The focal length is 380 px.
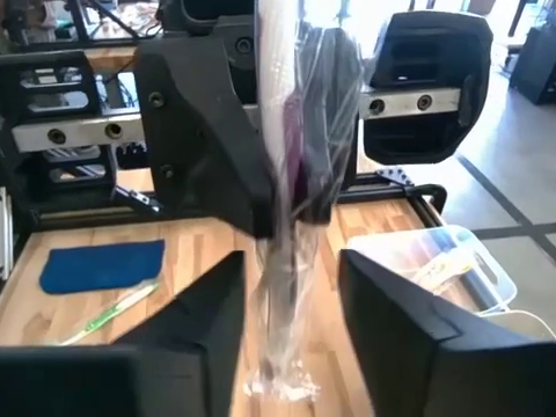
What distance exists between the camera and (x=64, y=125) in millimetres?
133

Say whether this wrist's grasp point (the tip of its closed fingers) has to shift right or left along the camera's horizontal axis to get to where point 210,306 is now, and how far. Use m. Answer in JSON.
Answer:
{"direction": "left", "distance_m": 0.019}

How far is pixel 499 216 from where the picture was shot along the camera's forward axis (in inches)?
79.92

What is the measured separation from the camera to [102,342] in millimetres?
511

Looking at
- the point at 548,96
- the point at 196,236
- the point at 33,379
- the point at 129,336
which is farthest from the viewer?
the point at 548,96

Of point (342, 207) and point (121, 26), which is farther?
point (121, 26)

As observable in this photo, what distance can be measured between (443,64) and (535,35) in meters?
3.749

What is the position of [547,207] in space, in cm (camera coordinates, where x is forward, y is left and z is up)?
(208.2, -146.3, 0.3)

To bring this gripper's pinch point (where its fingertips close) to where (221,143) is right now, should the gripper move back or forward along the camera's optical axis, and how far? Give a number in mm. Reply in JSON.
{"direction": "back", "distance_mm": 18}

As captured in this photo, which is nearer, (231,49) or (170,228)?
(231,49)

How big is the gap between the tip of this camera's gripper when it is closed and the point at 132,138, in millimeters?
79

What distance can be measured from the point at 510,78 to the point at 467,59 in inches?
157.43

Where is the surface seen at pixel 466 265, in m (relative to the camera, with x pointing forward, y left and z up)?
(0.555, -0.273, -0.083)

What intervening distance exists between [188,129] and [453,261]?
0.539 m

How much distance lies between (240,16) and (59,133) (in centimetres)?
8.2

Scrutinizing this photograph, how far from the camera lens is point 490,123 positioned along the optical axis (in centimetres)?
285.5

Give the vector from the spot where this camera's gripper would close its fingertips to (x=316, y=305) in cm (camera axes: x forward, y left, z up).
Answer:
(45.4, -5.1, -12.6)

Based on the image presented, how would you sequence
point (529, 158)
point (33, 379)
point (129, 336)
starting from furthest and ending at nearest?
point (529, 158) → point (129, 336) → point (33, 379)

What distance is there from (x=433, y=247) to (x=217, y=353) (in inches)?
23.71

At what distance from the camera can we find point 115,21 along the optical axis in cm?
157.2

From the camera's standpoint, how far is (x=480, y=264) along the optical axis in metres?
0.564

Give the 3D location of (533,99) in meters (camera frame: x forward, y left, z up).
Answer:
(3.090, -2.069, 0.888)

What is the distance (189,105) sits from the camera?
0.341 feet

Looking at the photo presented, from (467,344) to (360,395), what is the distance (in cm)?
45.9

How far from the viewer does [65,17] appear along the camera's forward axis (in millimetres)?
1552

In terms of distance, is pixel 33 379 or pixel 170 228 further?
pixel 170 228

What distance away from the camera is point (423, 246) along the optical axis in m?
0.611
